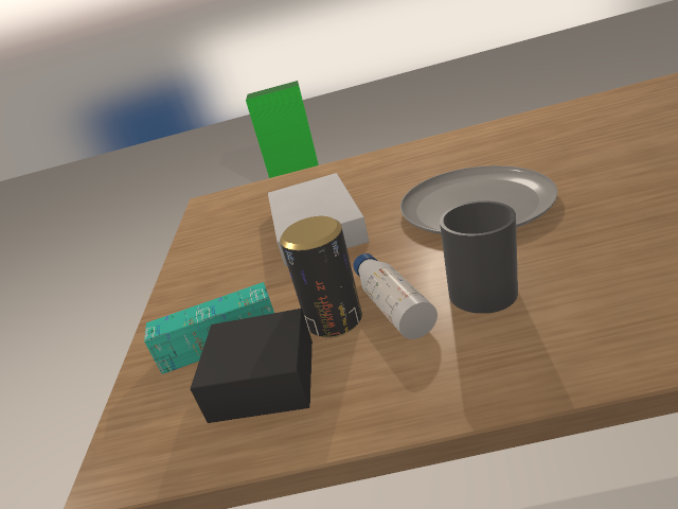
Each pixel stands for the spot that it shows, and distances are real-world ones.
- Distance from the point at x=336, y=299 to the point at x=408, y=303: 2.9in
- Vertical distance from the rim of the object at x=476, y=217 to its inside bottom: 3.6in
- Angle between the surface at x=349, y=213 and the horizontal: 0 deg
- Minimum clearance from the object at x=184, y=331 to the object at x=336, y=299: 1.2in
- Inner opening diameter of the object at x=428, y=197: 8.3in
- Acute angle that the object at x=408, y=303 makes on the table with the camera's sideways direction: 68 deg
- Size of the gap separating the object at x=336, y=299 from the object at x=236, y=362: 0.3in
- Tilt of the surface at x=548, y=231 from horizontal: 0 deg
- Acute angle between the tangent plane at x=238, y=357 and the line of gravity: 90 deg
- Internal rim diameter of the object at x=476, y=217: 2.6in
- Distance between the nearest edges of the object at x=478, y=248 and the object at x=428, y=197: 2.7in
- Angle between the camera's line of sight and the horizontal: 30 deg
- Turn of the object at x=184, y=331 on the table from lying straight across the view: 18 deg
